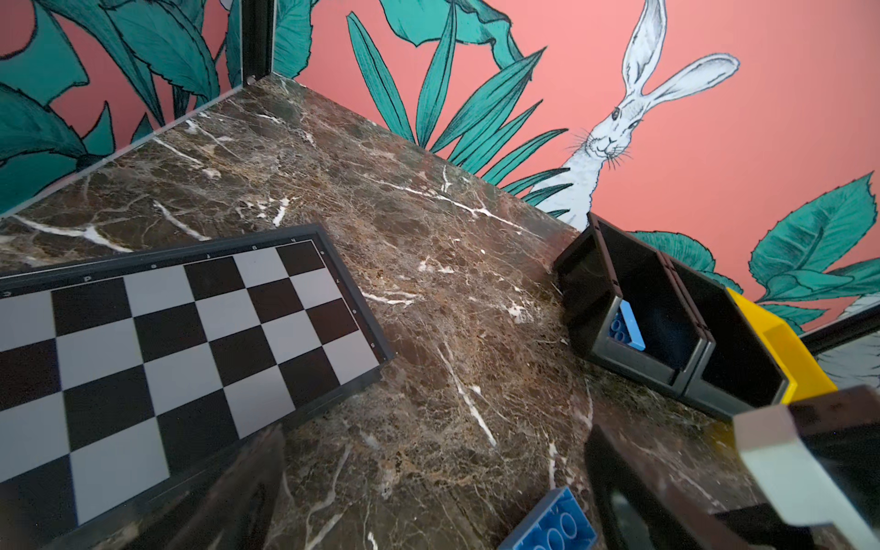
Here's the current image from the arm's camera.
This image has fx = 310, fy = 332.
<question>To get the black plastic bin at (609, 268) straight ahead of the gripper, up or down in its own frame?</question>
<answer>Down</answer>
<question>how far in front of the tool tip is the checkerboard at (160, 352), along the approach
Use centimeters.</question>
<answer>6.5 cm</answer>
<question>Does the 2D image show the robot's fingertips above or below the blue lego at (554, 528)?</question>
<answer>Above</answer>
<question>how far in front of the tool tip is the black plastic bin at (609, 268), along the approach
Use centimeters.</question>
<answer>23.1 cm</answer>
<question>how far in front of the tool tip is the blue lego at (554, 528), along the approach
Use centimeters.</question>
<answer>4.8 cm</answer>
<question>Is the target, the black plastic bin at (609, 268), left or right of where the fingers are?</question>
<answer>Right</answer>
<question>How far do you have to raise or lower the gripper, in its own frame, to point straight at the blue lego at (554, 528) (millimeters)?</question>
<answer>Down by 150 mm</answer>
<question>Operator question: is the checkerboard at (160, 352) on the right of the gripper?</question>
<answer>No</answer>
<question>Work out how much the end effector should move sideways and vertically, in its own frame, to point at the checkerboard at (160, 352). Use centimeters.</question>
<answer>Left by 13.9 cm / down by 2.2 cm</answer>
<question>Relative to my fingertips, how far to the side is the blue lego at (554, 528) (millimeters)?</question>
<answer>Right by 84 mm</answer>
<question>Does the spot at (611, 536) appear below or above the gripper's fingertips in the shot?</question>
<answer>Below</answer>
